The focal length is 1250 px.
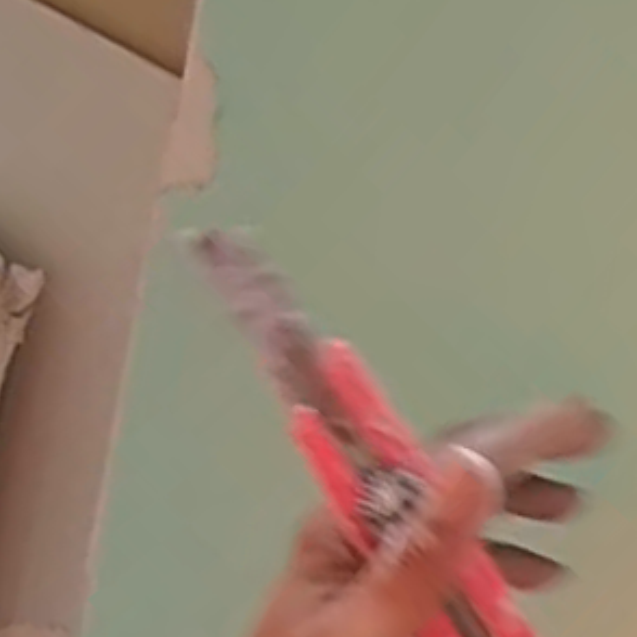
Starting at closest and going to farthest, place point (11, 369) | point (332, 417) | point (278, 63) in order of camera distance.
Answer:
point (332, 417), point (278, 63), point (11, 369)

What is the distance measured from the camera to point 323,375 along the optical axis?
1.189ft

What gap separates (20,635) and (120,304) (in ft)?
0.853

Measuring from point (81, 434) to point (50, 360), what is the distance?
0.044 m

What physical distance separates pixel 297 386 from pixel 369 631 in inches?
2.91

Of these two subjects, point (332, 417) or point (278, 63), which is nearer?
point (332, 417)

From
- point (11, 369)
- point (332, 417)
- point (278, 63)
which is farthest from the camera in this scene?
point (11, 369)

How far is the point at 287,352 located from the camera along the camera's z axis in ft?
1.202

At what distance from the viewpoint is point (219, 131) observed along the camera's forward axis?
2.096 feet

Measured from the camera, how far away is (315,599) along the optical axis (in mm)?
358

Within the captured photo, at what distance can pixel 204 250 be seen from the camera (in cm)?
36.4

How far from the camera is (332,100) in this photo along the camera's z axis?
66.6 cm

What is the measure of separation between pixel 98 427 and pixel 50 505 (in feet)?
0.231

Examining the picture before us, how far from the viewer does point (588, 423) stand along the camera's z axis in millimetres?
400

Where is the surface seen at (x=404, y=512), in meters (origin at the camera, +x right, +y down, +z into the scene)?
(0.024, 0.055, 0.351)

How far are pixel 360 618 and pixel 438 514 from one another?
0.119 ft

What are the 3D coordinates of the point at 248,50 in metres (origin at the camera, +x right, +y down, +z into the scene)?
(-0.033, -0.128, 0.633)

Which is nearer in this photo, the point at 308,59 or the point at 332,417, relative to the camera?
the point at 332,417

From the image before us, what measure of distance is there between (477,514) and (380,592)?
35 mm

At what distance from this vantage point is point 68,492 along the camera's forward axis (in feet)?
2.409

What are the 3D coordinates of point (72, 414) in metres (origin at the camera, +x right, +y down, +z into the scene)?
(-0.138, 0.055, 0.712)

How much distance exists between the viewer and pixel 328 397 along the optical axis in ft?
1.191
